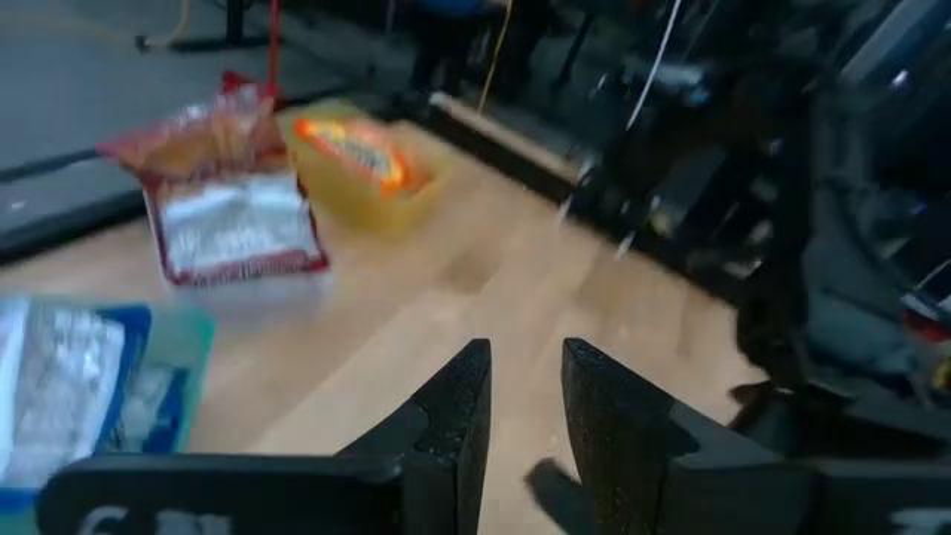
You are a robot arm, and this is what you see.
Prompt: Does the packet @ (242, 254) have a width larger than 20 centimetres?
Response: no

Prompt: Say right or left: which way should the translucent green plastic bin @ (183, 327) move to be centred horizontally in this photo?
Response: right

